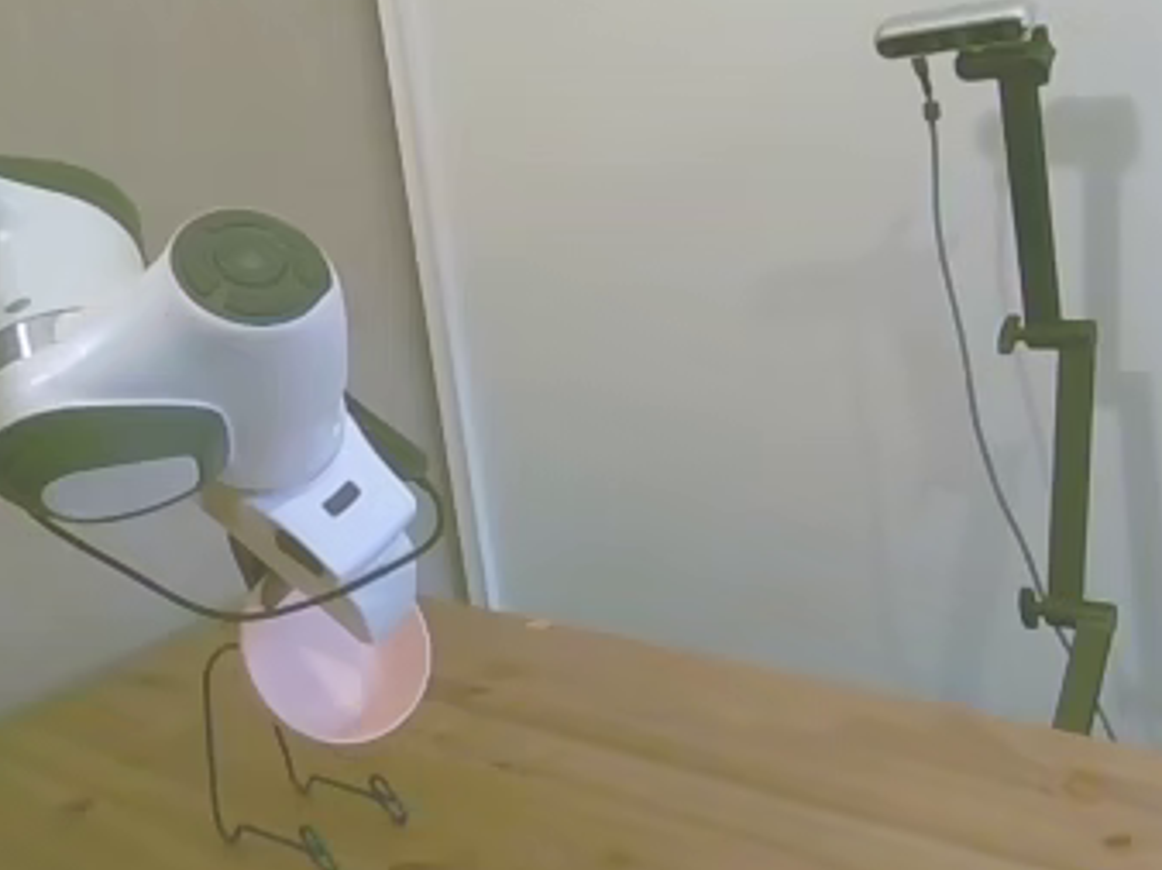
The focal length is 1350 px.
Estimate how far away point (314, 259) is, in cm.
61.6
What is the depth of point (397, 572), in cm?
73.2
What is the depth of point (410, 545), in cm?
73.8
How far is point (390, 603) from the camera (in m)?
0.74
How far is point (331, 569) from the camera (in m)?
0.70
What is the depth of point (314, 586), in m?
0.77
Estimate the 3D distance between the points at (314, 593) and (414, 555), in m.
0.07
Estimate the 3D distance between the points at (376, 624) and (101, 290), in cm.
23.4
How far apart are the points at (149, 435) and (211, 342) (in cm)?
5.1
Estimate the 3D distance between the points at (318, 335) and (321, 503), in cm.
12.2
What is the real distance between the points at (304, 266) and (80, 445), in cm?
12.6
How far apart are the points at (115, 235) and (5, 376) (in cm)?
9.9
